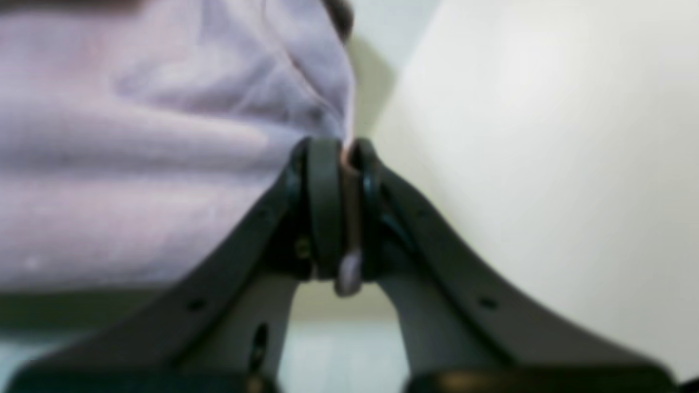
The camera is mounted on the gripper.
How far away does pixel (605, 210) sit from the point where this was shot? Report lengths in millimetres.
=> around 233 mm
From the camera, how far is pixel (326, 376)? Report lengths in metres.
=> around 0.19 m
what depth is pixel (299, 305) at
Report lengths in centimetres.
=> around 19 cm
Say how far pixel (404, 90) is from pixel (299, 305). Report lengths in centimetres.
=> around 14 cm
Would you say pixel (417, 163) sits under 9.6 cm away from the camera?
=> no
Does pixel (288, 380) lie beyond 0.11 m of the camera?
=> yes
